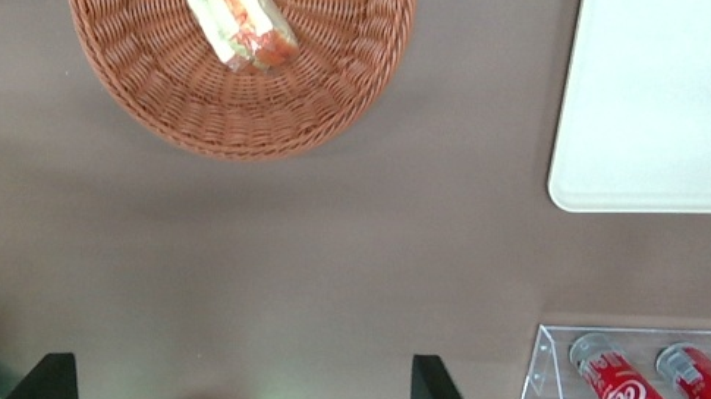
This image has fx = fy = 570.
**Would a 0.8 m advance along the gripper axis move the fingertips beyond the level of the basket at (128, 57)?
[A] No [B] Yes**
[B]

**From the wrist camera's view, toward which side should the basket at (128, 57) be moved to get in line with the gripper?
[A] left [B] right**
[B]

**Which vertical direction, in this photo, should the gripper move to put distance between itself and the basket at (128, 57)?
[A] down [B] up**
[A]

